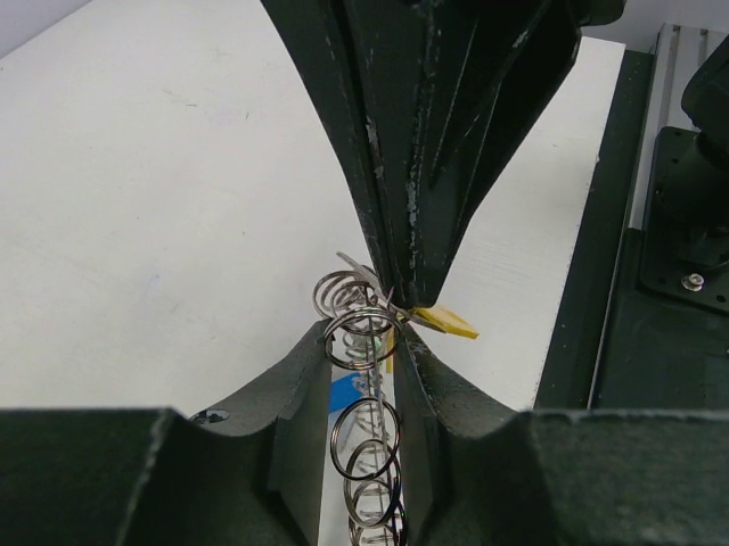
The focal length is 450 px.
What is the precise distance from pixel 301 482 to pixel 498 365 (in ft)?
0.84

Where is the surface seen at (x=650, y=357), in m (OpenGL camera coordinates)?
(0.197, -0.054, -0.307)

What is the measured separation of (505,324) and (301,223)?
187 mm

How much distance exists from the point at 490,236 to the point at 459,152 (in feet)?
0.92

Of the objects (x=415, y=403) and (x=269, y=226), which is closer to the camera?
(x=415, y=403)

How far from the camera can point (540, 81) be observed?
0.11 metres

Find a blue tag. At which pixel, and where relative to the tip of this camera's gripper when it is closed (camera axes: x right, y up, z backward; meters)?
(344, 394), offset (-0.013, -0.057, -0.143)

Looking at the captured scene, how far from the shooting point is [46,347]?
327mm

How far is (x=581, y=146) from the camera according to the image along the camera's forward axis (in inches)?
17.00

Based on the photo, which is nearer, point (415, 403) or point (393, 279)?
point (415, 403)

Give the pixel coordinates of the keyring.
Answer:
(362,466)

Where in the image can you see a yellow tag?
[447,322]

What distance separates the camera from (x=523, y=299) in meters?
0.34

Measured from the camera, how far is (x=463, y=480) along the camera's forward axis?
0.170 feet

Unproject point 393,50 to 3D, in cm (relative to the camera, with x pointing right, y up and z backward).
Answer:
(0.5, 4.2, -8.1)

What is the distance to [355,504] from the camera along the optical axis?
251 millimetres

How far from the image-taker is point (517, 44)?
0.317 ft

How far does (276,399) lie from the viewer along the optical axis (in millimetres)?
83

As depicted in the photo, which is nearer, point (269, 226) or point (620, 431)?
point (620, 431)

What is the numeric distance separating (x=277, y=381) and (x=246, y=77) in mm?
503
